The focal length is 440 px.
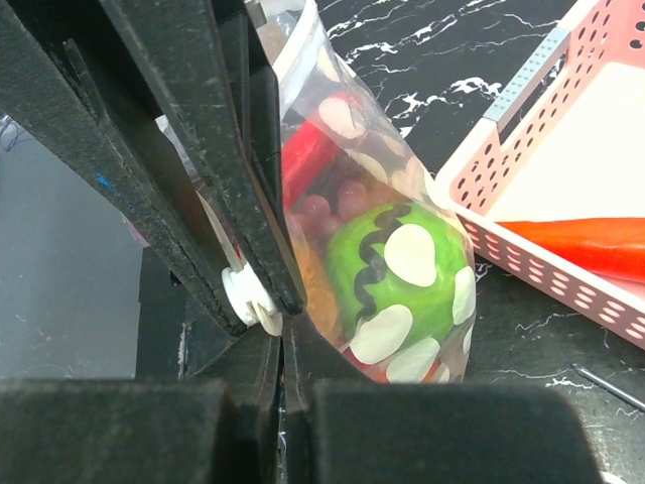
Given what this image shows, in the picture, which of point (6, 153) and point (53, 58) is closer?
point (53, 58)

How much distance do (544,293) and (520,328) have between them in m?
0.03

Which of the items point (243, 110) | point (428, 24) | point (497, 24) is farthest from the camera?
point (428, 24)

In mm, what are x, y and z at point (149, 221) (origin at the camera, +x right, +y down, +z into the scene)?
(-37, -4, 92)

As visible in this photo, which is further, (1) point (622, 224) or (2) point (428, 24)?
(2) point (428, 24)

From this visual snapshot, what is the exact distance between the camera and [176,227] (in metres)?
0.09

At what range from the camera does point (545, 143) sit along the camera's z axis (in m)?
0.35

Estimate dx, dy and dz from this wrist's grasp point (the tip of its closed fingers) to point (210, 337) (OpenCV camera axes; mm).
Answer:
(-91, 67, 247)

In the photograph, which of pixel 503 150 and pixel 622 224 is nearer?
pixel 622 224

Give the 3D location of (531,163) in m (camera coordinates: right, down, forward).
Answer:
(0.161, -0.060, 0.350)

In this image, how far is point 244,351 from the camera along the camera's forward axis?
92 millimetres

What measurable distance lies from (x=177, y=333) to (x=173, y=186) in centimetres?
33.4

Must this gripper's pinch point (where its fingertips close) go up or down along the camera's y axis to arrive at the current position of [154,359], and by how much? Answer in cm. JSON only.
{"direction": "down", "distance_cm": 9.1}

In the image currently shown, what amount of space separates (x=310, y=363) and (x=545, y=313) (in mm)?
269

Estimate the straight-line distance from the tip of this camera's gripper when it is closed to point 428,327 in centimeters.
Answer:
8.4

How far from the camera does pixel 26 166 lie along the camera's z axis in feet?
2.09

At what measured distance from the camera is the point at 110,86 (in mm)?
94

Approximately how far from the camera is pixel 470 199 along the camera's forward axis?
1.022 ft

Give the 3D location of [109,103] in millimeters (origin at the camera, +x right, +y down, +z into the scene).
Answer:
(-44, -29, 87)

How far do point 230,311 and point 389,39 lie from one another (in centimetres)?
43.9

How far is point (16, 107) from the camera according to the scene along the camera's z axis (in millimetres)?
79

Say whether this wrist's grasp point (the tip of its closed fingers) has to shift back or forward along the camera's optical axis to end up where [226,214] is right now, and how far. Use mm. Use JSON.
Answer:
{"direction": "back", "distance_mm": 55}

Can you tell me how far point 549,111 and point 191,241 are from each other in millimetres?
319

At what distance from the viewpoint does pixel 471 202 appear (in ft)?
1.04

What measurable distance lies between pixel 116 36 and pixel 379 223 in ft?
0.41

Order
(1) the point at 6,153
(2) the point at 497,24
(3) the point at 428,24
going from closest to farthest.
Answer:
(2) the point at 497,24
(3) the point at 428,24
(1) the point at 6,153

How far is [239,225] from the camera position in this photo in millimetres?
95
